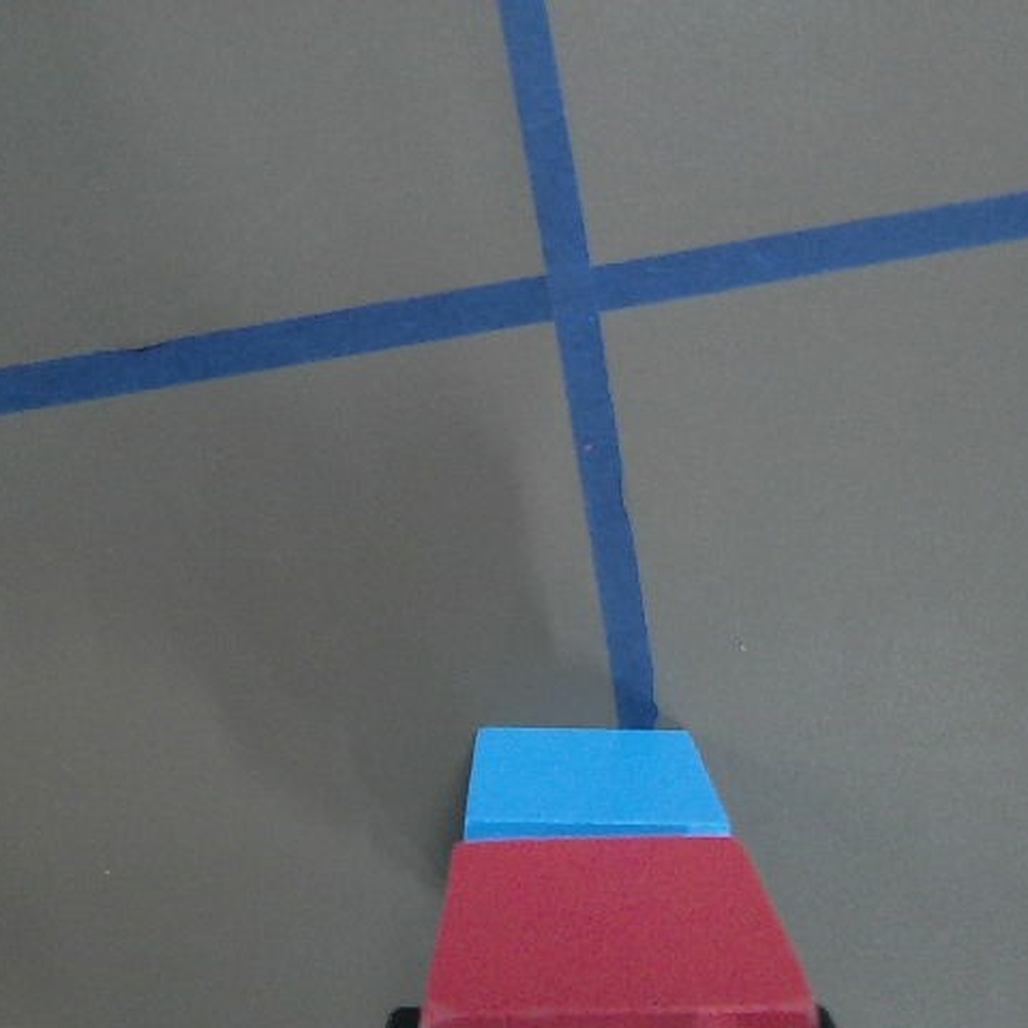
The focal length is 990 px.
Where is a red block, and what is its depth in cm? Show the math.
Position in the image: (592, 932)
Edge pixels: (440, 932), (784, 932)
Apparent span = 784 − 440 = 344 px
Actual span ≈ 4.9 cm
Distance = focal length × actual span / apparent span = 990 × 4.9 / 344 = 14.1 cm
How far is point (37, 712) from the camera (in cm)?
22.9
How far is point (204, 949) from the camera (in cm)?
23.9
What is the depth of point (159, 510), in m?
0.223
